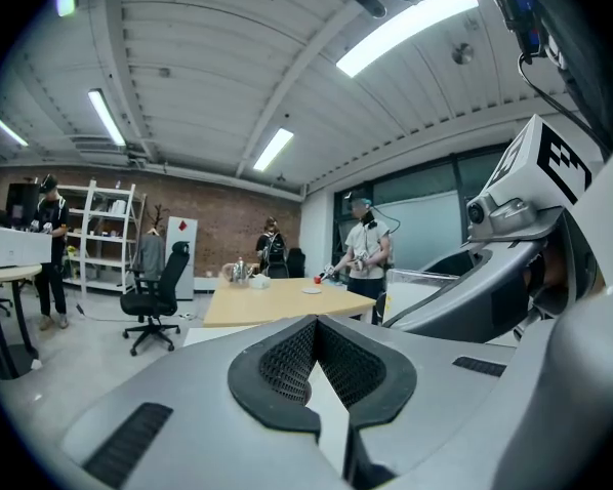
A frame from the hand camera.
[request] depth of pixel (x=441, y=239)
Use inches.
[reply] 72.1 in.
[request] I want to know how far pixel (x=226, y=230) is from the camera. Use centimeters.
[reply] 339.2 cm.
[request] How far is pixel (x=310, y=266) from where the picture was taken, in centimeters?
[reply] 397.0 cm.
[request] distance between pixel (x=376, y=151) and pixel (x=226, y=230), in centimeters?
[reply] 351.8 cm.
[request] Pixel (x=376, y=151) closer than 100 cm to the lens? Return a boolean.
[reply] False
